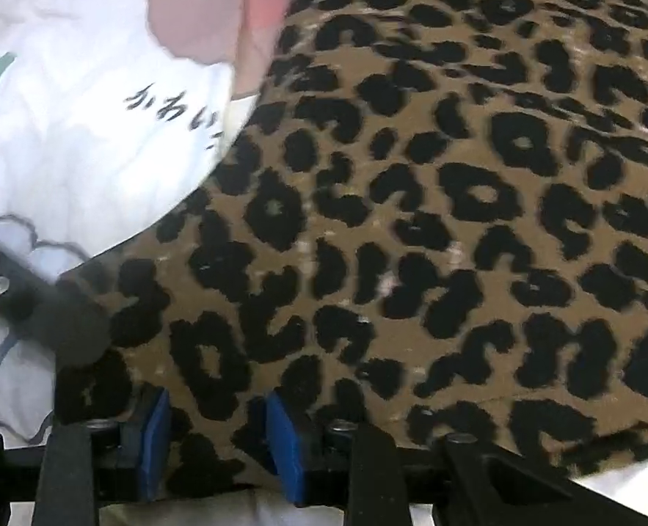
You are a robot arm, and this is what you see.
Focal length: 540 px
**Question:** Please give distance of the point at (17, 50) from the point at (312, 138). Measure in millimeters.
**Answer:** 282 mm

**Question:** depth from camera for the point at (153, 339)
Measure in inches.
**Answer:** 6.3 in

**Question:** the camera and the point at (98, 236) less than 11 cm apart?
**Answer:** no

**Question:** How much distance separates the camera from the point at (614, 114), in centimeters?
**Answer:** 17.2 cm

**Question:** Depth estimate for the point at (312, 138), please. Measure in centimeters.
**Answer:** 17.4 cm

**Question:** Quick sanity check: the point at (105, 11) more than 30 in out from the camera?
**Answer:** no

